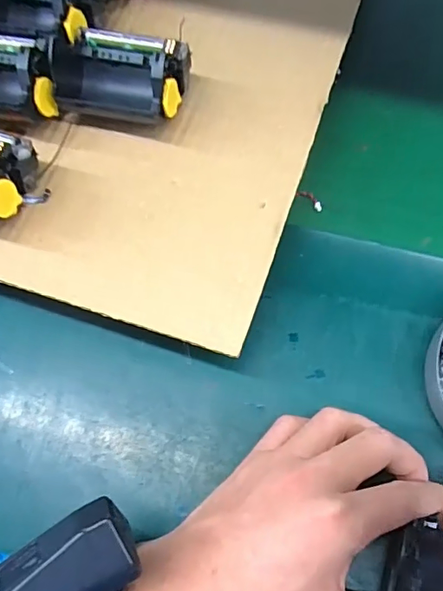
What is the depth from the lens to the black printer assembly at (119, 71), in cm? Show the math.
Edge pixels: (49, 64), (188, 83)
Real size parallel to the image plane ≈ 8.1 cm
Size in the image = √((188 - 49)² + (83 - 64)²) = 140 px
Focal length ≈ 490 px
Distance from the camera = focal length · real size / size in the image = 490 · 8.1 / 140 = 28.4 cm
